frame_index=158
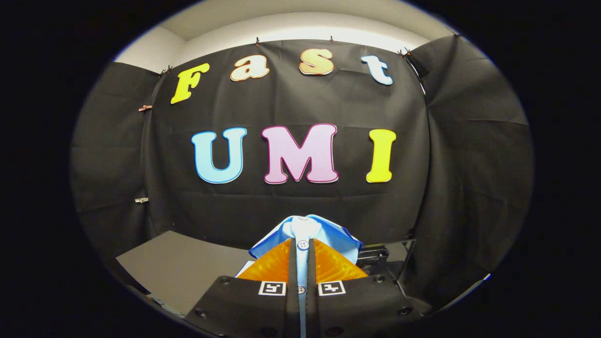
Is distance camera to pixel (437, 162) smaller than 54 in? Yes
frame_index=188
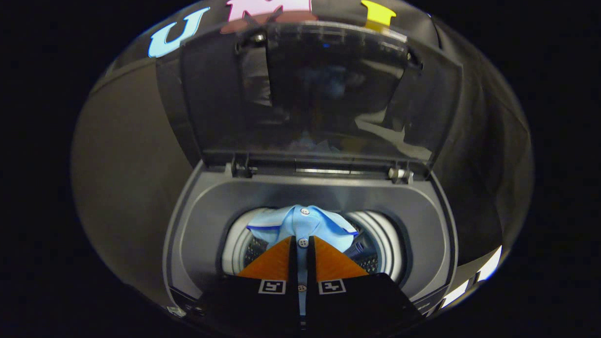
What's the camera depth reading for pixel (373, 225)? Approximately 8.0 in
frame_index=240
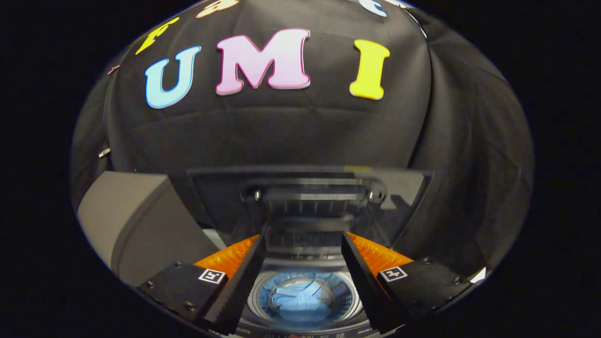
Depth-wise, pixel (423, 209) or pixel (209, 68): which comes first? Pixel (209, 68)
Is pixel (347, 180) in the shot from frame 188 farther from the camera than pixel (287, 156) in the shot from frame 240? No
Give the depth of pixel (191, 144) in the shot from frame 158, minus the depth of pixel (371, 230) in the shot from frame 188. 21.4 in
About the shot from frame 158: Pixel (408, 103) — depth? Approximately 29.5 in
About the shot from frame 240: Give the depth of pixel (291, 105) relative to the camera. Approximately 21.4 in
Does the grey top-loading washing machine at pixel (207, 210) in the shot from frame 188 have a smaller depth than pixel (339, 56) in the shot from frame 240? Yes
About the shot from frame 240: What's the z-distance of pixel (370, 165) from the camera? Approximately 27.3 in
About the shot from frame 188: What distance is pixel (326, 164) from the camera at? Approximately 7.8 in
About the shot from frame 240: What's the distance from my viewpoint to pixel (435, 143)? Approximately 20.7 in
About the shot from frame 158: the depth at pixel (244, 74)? Approximately 28.7 in
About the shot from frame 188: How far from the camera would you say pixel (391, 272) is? Approximately 5.9 in
